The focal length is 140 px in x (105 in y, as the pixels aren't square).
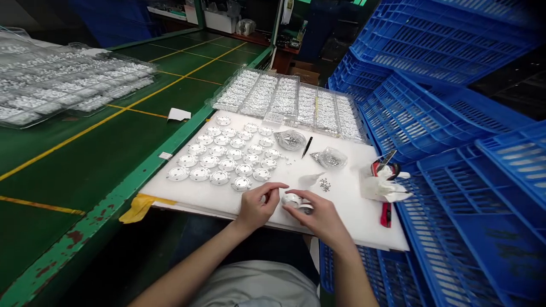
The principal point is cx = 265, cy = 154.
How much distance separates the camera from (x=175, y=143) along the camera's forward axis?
373 mm

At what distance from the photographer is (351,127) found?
0.59 metres

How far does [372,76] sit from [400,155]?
59.9 centimetres

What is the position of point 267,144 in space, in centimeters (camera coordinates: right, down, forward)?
(0.7, -4.0, 39.3)

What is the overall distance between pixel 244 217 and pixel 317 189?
20.1 cm

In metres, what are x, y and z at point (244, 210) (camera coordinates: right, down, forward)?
(-0.035, 0.131, 0.237)

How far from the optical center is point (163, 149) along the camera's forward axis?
1.174 feet

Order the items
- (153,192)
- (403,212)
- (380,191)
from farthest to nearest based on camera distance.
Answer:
(403,212), (380,191), (153,192)

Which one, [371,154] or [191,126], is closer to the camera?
[191,126]

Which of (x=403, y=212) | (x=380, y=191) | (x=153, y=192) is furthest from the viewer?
(x=403, y=212)

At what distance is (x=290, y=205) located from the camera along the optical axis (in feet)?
0.88

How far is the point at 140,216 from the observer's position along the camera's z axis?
276 mm

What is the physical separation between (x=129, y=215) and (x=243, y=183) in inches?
9.63

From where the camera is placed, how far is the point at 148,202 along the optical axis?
0.912 feet

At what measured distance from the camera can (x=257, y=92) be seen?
0.62 metres

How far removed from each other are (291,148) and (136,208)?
396mm

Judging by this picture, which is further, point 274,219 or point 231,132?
point 231,132

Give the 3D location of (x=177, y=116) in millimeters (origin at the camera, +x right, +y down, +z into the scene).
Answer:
(-269, -156, 419)

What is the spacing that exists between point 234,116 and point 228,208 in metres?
0.37

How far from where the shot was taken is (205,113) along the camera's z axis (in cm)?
46.7

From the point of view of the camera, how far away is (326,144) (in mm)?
455

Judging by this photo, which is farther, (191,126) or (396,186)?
(191,126)

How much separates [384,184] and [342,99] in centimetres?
66.8
